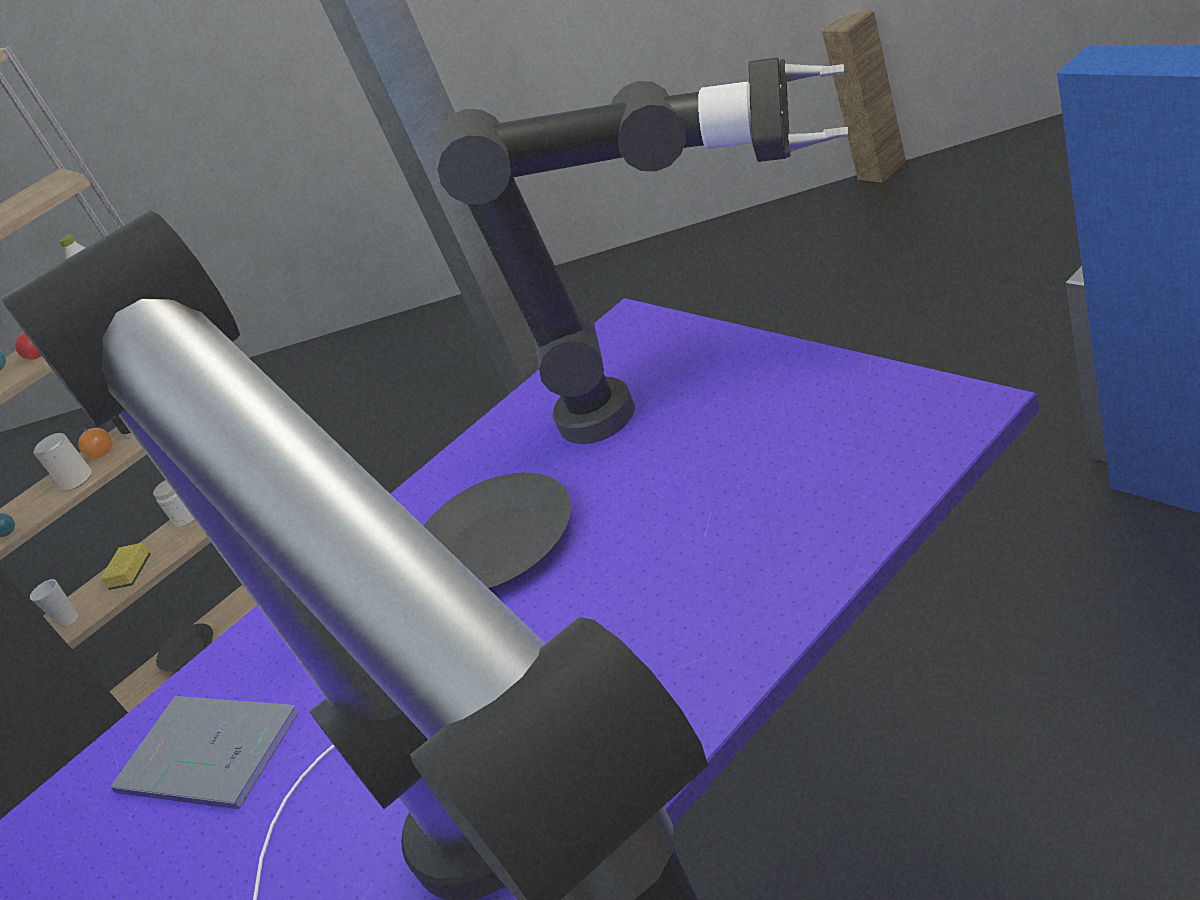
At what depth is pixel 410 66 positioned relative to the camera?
8.295ft

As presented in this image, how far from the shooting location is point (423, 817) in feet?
3.55

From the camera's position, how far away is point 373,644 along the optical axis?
0.66 metres

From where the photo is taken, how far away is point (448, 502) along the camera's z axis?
1.58 metres

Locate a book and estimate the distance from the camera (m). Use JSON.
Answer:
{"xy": [206, 751], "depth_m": 1.378}

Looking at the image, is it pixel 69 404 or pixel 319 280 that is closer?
pixel 319 280

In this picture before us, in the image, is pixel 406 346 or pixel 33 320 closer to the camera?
pixel 33 320

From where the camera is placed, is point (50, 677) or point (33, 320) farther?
point (50, 677)

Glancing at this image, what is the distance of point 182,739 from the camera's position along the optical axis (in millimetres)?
1409

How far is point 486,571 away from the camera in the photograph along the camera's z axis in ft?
4.82

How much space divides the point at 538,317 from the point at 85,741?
171.1 centimetres

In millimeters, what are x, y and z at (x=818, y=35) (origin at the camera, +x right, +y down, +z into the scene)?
(635, -1204, 3501)

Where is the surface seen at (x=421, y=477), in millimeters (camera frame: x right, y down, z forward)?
(-250, 39, 1688)

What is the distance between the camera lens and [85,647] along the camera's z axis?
319.9cm

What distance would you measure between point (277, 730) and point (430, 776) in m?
0.84

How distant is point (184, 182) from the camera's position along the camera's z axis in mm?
3854

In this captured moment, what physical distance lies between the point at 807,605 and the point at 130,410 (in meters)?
0.72

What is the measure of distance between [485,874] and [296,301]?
10.780 ft
